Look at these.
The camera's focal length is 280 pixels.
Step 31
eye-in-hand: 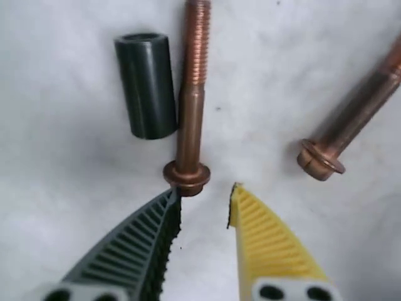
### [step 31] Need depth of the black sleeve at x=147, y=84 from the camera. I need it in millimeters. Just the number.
94

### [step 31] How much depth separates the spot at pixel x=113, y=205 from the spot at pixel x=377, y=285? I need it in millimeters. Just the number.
35

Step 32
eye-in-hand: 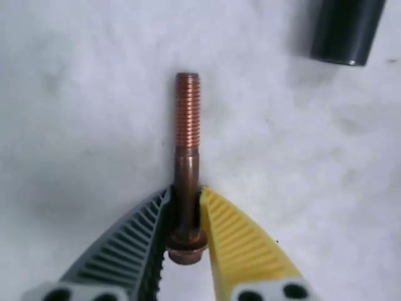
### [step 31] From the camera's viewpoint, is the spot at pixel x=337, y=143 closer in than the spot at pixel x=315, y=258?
Yes

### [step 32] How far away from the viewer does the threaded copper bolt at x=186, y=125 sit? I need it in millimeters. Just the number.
103

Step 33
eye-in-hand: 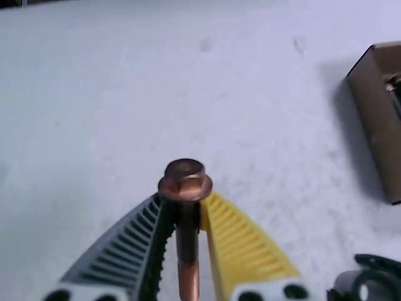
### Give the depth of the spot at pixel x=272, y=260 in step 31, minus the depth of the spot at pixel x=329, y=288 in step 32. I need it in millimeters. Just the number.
-48

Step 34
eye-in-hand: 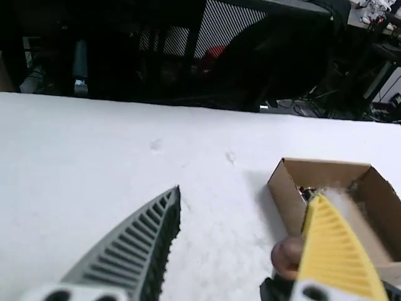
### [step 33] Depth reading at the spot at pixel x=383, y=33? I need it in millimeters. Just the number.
344

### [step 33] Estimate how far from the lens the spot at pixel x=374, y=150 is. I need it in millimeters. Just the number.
288

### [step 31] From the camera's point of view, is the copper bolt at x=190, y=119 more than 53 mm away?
Yes

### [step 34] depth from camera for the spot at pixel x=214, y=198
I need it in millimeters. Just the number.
351

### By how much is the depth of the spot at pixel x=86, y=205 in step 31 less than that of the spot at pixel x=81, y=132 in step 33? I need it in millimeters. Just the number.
154

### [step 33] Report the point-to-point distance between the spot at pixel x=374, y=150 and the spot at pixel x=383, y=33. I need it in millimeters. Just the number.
161

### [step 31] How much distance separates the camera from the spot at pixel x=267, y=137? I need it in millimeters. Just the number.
121

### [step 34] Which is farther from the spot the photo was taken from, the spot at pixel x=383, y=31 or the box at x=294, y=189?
spot at pixel x=383, y=31

